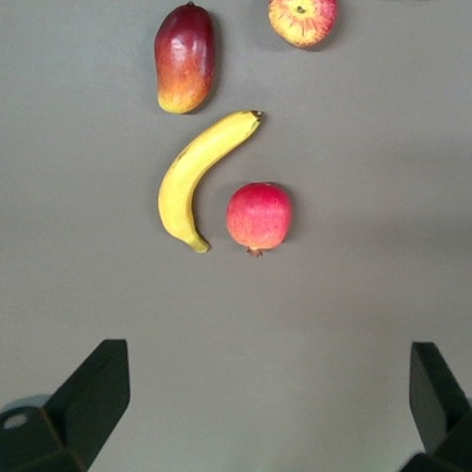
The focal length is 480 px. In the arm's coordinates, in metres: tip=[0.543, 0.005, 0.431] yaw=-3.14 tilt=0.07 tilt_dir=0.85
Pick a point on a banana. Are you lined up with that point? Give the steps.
Banana: at (239, 125)
Where the gripper would land: (308, 184)
Gap right in the picture ≈ -0.078 m
Gap up in the picture ≈ 0.076 m
Picture right, in the arm's axes = (cos(yaw), sin(yaw)) = (cos(-3.14), sin(-3.14)) = (-1.000, -0.002)
Picture up, in the arm's axes = (-sin(yaw), cos(yaw)) = (0.002, -1.000)
Move = gap right × picture right + gap up × picture up = -0.078 × (-1.000, -0.002) + 0.076 × (0.002, -1.000) = (0.078, -0.076) m
Goal = tip + move = (0.543, 0.005) + (0.078, -0.076) = (0.621, -0.071) m
Distance to move = √(0.078² + (-0.076)²) = 0.109 m
Lined up (within 0.02 m)? 0.109 ≥ 0.02, so no
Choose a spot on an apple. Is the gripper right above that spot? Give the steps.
Apple: at (302, 6)
Where the gripper would land: (308, 184)
Gap right in the picture ≈ -0.001 m
Gap up in the picture ≈ 0.199 m
Picture right, in the arm's axes = (cos(yaw), sin(yaw)) = (cos(-3.14), sin(-3.14)) = (-1.000, -0.002)
Picture up, in the arm's axes = (-sin(yaw), cos(yaw)) = (0.002, -1.000)
Move = gap right × picture right + gap up × picture up = -0.001 × (-1.000, -0.002) + 0.199 × (0.002, -1.000) = (0.001, -0.199) m
Goal = tip + move = (0.543, 0.005) + (0.001, -0.199) = (0.544, -0.194) m
Distance to move = √(0.001² + (-0.199)²) = 0.199 m
Lined up (within 0.02 m)? 0.199 ≥ 0.02, so no
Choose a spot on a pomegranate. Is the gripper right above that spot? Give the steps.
Pomegranate: at (261, 205)
Where the gripper would land: (308, 184)
Gap right in the picture ≈ -0.051 m
Gap up in the picture ≈ -0.014 m
Picture right, in the arm's axes = (cos(yaw), sin(yaw)) = (cos(-3.14), sin(-3.14)) = (-1.000, -0.002)
Picture up, in the arm's axes = (-sin(yaw), cos(yaw)) = (0.002, -1.000)
Move = gap right × picture right + gap up × picture up = -0.051 × (-1.000, -0.002) + (-0.014) × (0.002, -1.000) = (0.051, 0.014) m
Goal = tip + move = (0.543, 0.005) + (0.051, 0.014) = (0.594, 0.019) m
Distance to move = √(0.051² + 0.014²) = 0.053 m
Lined up (within 0.02 m)? 0.053 ≥ 0.02, so no
